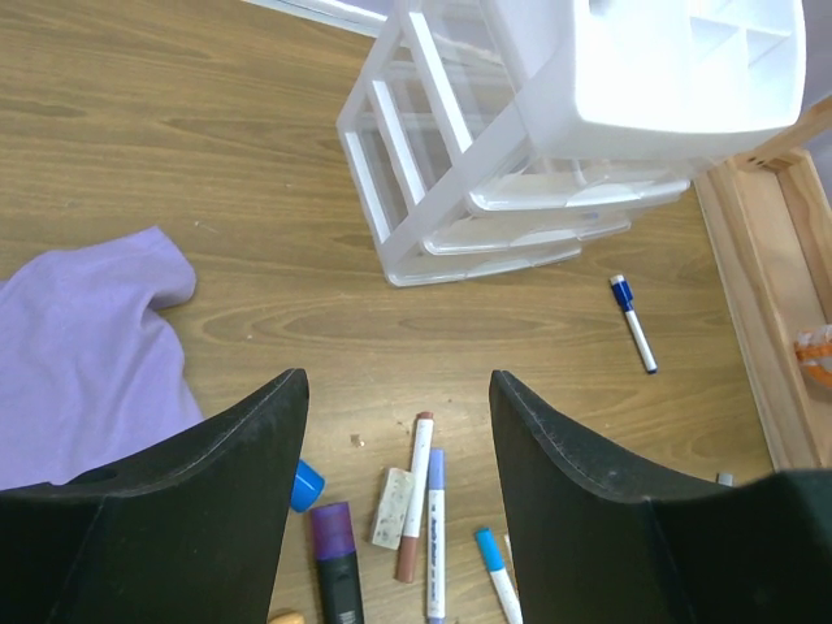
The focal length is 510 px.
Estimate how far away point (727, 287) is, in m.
0.653
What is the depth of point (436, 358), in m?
0.432
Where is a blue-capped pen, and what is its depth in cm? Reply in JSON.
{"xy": [622, 291], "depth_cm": 54.9}
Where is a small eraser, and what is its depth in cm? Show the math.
Pixel: (391, 512)
Edge pixels: (383, 546), (401, 470)
Span in the image = sqrt((401 - 383)^2 + (546 - 470)^2) = 78 px
Real span: about 5.3 cm
Distance from the camera = focal length * real span / span in the image = 510 * 5.3 / 78 = 34.7 cm
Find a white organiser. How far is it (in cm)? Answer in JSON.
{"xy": [510, 130], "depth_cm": 27.3}
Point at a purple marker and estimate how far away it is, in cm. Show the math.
Pixel: (339, 581)
Edge pixels: (318, 567), (356, 562)
Span in the image = sqrt((356 - 318)^2 + (567 - 562)^2) = 38 px
Real span: about 2.5 cm
Distance from the camera = focal length * real span / span in the image = 510 * 2.5 / 38 = 33.6 cm
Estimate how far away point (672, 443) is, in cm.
52.6
